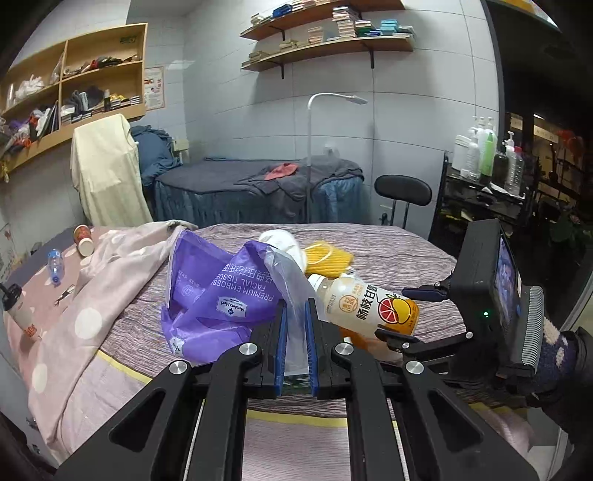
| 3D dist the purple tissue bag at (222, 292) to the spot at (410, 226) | 130 cm. |
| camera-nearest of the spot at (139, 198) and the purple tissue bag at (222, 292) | The purple tissue bag at (222, 292). |
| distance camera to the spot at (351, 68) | 103 cm. |
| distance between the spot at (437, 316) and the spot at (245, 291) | 31 cm. |
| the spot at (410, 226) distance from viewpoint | 123 cm. |
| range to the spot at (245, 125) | 176 cm. |
